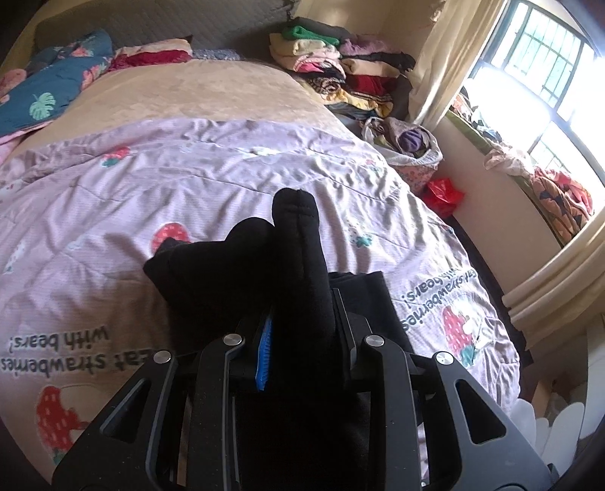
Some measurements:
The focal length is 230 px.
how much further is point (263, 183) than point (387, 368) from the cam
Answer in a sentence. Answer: The range offset of point (263, 183) beyond point (387, 368) is 0.322 meters.
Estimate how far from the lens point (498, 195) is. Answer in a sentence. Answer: The range from the camera to point (498, 195) is 1.080 meters.
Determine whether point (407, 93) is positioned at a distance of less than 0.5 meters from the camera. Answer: No.
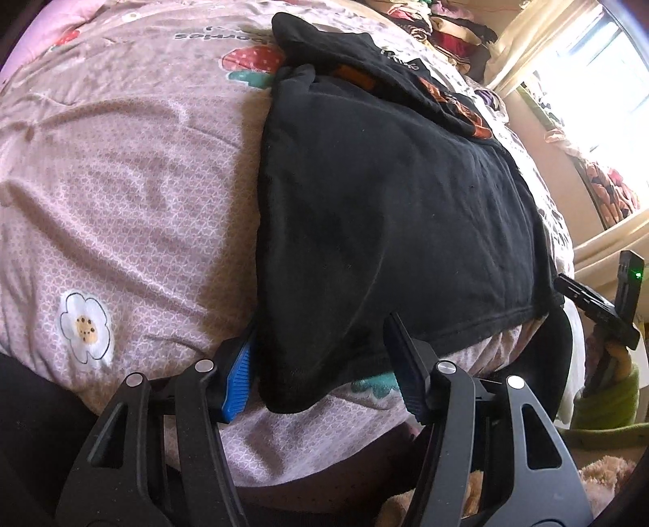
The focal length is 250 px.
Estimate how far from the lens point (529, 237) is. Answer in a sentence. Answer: The range from the camera to point (529, 237) is 0.249 meters.
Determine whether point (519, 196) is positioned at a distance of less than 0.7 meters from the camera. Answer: Yes.
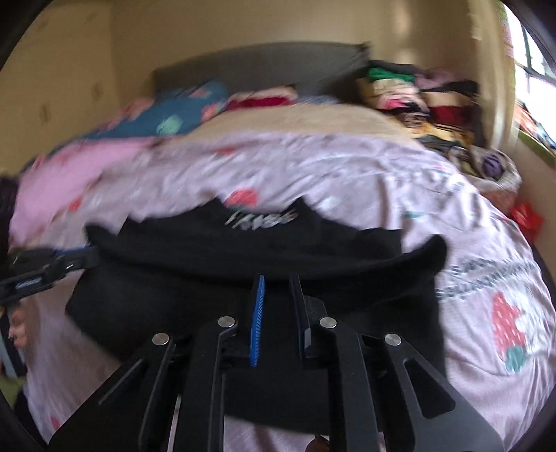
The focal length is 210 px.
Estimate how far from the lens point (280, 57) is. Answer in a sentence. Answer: The range from the camera to point (280, 57) is 1.431 meters.
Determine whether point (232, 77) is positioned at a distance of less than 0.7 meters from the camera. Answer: No.
